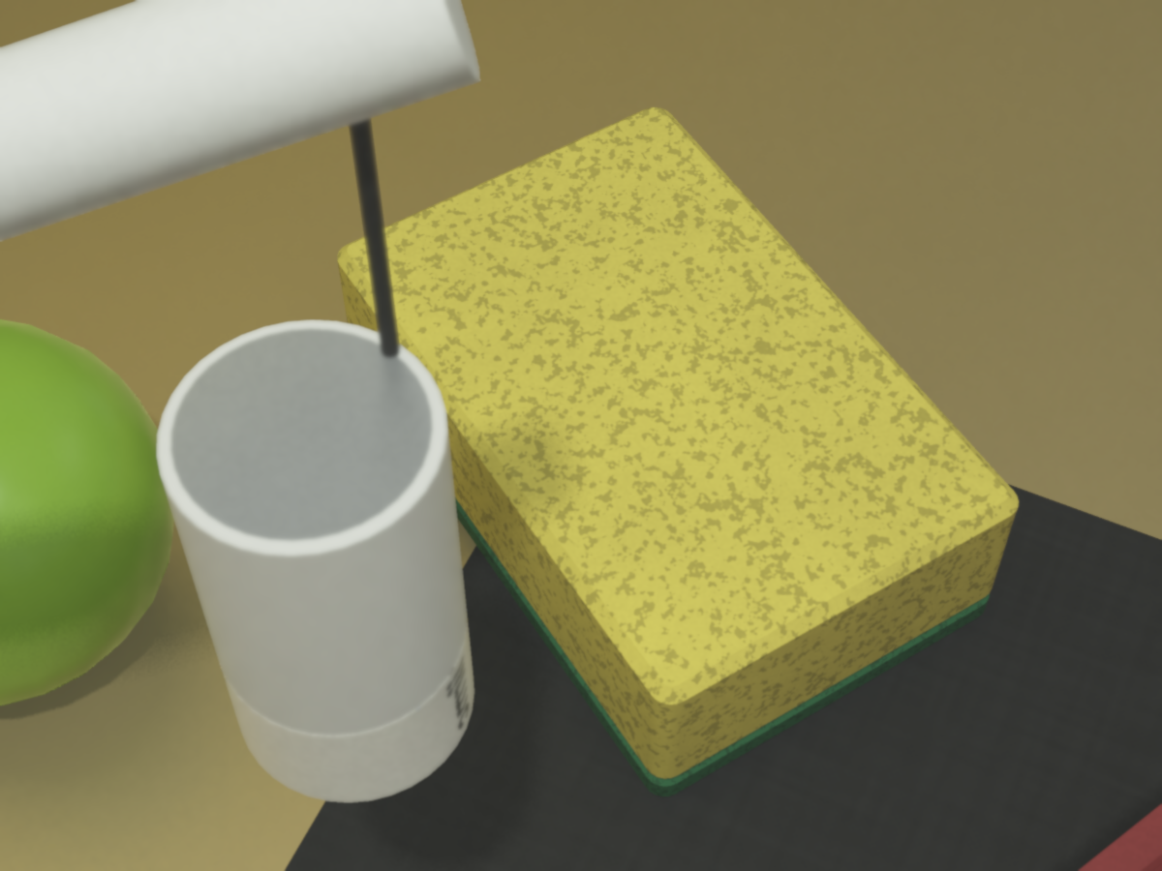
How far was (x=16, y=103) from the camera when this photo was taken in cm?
14.4

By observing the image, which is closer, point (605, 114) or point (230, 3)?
point (230, 3)

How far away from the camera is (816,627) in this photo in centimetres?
31.4

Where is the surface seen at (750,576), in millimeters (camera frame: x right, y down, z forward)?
(27, 23, 316)

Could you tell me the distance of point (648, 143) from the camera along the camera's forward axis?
37.3 centimetres

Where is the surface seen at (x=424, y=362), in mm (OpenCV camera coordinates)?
(-27, -13, 343)

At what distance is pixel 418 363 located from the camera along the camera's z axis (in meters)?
0.180

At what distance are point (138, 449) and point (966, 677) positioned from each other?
0.148 meters

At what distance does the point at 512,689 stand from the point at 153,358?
0.104 meters

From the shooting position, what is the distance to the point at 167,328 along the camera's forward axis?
1.291 ft

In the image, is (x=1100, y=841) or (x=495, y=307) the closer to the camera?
(x=1100, y=841)

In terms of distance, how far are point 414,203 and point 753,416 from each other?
0.111 metres

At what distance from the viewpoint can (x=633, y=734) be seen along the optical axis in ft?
1.066

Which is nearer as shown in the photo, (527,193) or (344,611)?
(344,611)

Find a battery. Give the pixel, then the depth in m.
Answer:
(324,554), 0.169 m

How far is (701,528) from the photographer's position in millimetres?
322

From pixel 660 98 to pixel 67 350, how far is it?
0.159m

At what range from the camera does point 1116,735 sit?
340mm
